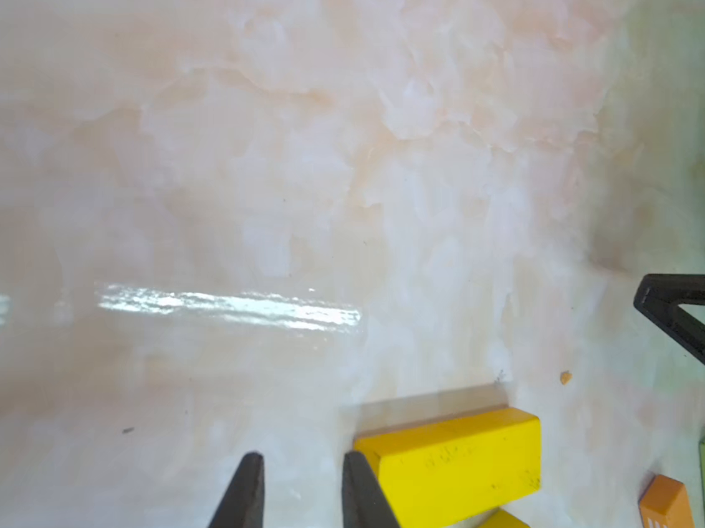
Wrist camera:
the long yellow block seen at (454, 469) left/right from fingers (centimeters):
right 5.5
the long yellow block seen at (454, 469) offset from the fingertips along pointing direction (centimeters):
4.0
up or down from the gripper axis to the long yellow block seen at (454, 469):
down
